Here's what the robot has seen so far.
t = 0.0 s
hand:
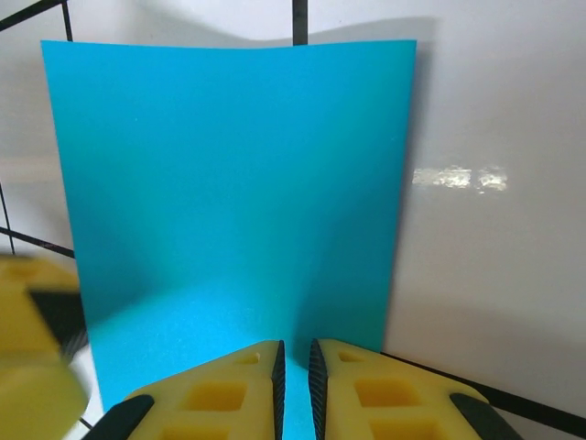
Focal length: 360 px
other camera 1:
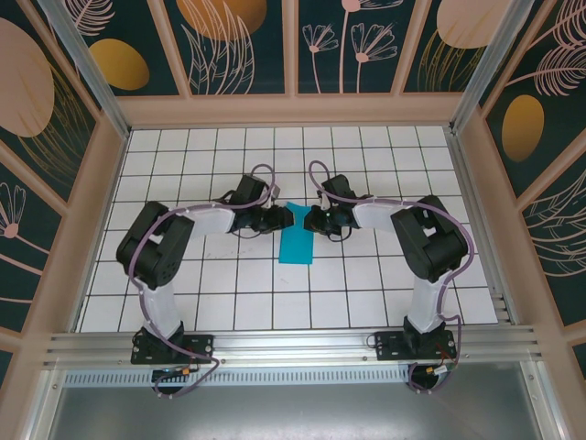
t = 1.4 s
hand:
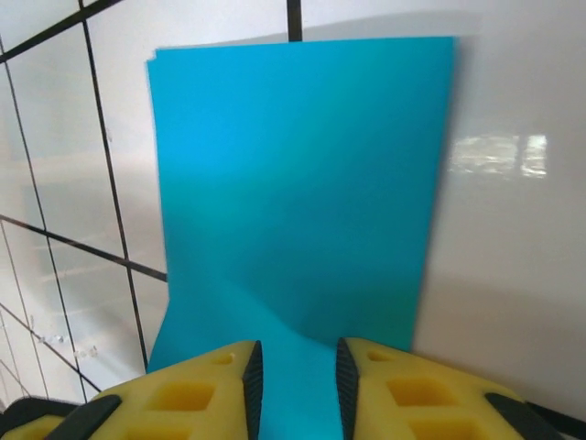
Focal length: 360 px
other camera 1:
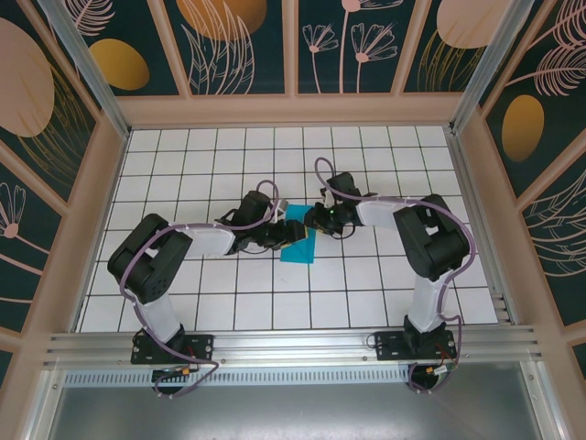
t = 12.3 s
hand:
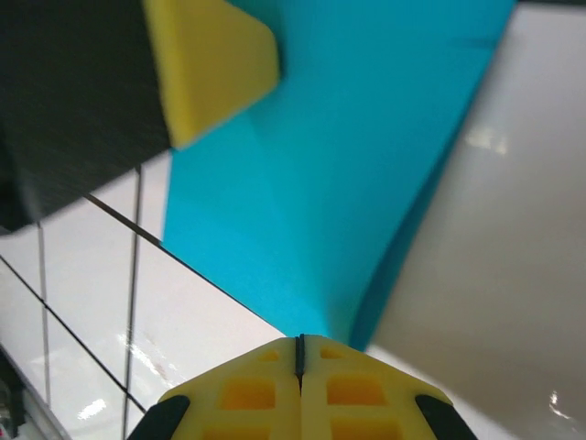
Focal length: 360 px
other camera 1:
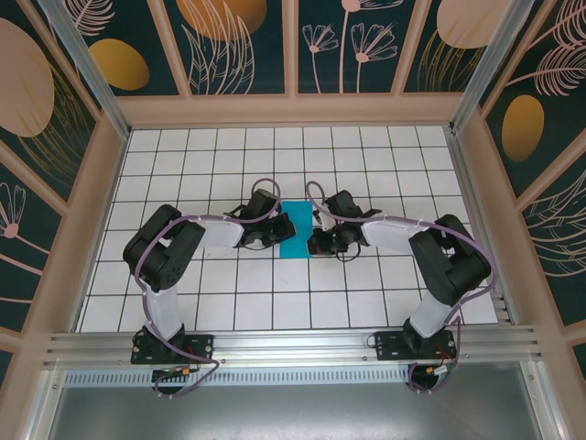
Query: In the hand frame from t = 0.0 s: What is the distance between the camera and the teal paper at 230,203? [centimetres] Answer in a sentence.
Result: I'd say 9.3 cm.
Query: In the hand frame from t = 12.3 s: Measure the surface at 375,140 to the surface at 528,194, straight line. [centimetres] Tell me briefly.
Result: Straight line: 3.6 cm.
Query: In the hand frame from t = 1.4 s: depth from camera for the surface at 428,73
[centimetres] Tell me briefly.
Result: About 6.5 cm.
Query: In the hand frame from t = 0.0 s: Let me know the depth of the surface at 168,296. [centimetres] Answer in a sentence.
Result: It's about 11.1 cm away.
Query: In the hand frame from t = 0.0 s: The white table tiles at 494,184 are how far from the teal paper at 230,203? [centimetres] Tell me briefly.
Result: About 6.0 cm apart.
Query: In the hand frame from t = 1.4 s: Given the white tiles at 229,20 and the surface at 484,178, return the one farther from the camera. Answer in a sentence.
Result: The white tiles at 229,20 are deeper.
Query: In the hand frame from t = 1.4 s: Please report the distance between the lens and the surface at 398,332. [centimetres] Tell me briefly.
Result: Roughly 8.2 cm from the viewpoint.
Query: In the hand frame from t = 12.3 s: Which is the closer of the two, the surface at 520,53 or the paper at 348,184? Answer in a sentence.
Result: The surface at 520,53 is closest.
